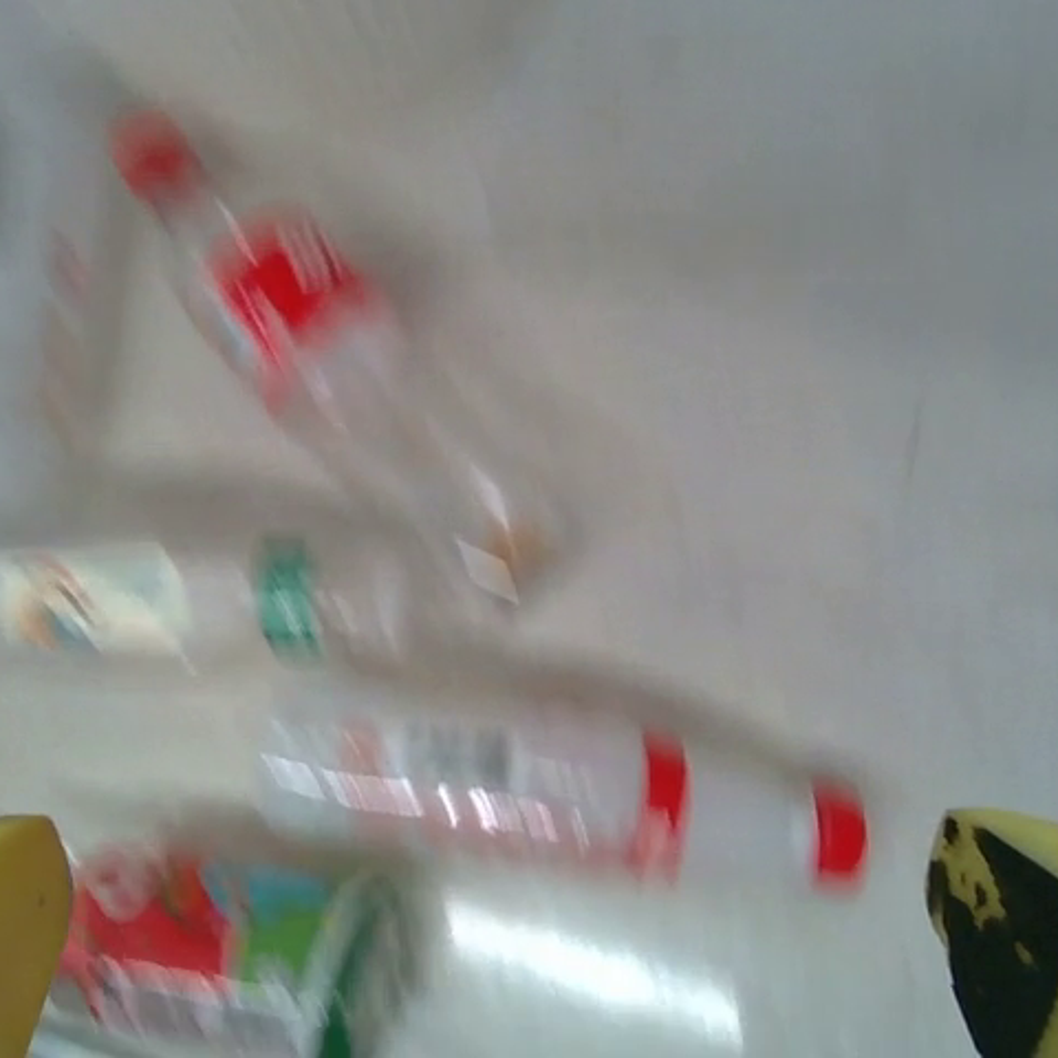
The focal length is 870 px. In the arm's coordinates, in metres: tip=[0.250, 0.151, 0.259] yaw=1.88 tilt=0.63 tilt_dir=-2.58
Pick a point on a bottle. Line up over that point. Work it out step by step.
Bottle: at (567, 783)
Spot straight below the gripper: (600, 723)
Offset right in the picture ≈ -0.011 m
Offset up in the picture ≈ -0.018 m
Picture right, in the arm's axes = (cos(yaw), sin(yaw)) = (cos(1.88), sin(1.88)) = (-0.304, 0.953)
Picture up, in the arm's axes = (-sin(yaw), cos(yaw)) = (-0.953, -0.304)
Move = offset right × picture right + offset up × picture up = -0.011 × (-0.304, 0.953) + (-0.018) × (-0.953, -0.304) = (0.020, -0.005) m
Target = tip + move = (0.250, 0.151) + (0.020, -0.005) = (0.270, 0.146) m
Distance to move = √(0.020² + (-0.005)²) = 0.021 m
Lined up before the move (within 0.02 m)? 0.021 ≥ 0.02, so no
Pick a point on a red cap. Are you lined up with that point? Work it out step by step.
Red cap: at (840, 849)
Spot straight below the gripper: (600, 723)
Offset right in the picture ≈ 0.076 m
Offset up in the picture ≈ -0.041 m
Picture right, in the arm's axes = (cos(yaw), sin(yaw)) = (cos(1.88), sin(1.88)) = (-0.304, 0.953)
Picture up, in the arm's axes = (-sin(yaw), cos(yaw)) = (-0.953, -0.304)
Move = offset right × picture right + offset up × picture up = 0.076 × (-0.304, 0.953) + (-0.041) × (-0.953, -0.304) = (0.016, 0.085) m
Target = tip + move = (0.250, 0.151) + (0.016, 0.085) = (0.266, 0.236) m
Distance to move = √(0.016² + 0.085²) = 0.086 m
Lined up (within 0.02 m)? 0.086 ≥ 0.02, so no
